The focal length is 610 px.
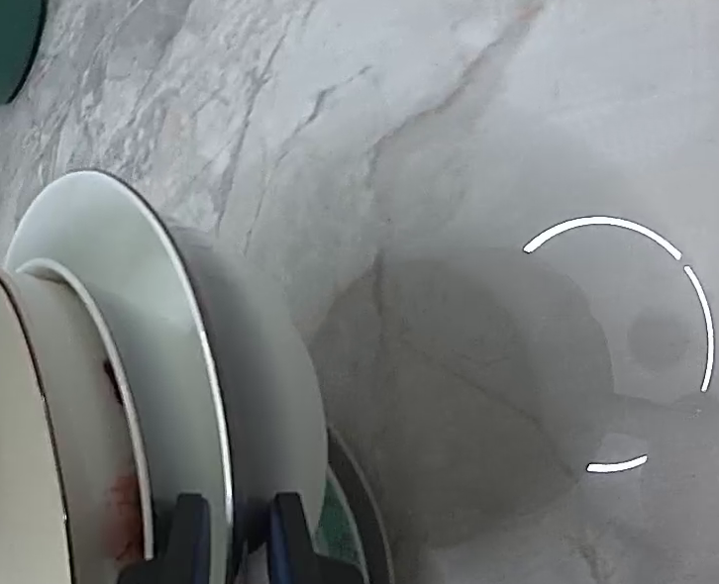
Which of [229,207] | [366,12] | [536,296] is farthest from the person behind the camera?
[229,207]

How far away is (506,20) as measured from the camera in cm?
19.7

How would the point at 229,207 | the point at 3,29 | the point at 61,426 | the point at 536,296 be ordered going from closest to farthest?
1. the point at 61,426
2. the point at 536,296
3. the point at 229,207
4. the point at 3,29

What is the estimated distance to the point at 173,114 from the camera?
0.33 meters

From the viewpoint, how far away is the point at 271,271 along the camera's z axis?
0.897ft

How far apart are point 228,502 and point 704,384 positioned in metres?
0.14

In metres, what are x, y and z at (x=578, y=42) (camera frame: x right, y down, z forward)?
(0.076, -0.082, 0.180)

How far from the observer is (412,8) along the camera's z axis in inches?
8.74

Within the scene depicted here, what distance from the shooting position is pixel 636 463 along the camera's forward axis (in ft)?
0.55

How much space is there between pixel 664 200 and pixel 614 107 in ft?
0.11

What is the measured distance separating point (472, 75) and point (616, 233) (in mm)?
76

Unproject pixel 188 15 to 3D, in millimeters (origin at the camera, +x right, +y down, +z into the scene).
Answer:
(-91, -164, 318)

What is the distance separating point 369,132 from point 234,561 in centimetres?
17.8

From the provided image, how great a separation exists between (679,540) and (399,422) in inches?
4.46

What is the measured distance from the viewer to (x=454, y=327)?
0.21 m

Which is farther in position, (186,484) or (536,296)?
(536,296)

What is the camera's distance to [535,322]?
0.635 feet

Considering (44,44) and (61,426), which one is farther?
(44,44)

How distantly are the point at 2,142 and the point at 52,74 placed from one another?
0.14 metres

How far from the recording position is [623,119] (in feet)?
0.56

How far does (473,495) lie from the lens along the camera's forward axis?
0.20 metres

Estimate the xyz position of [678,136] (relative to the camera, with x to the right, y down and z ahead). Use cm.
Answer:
(9.8, -4.8, 16.0)

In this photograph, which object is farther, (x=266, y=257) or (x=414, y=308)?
(x=266, y=257)
